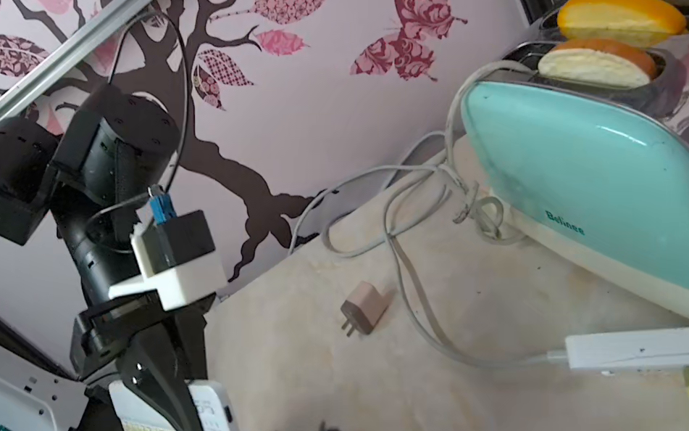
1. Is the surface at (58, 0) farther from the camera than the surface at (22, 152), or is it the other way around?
The surface at (58, 0).
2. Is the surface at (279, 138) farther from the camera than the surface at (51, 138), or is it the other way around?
The surface at (279, 138).
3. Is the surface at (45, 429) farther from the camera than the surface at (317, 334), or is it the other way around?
The surface at (317, 334).
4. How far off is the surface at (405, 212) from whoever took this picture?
28.9 inches.
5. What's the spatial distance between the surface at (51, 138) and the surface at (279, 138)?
17.3 inches.
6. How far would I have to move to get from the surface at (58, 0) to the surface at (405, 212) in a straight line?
21.9 inches.
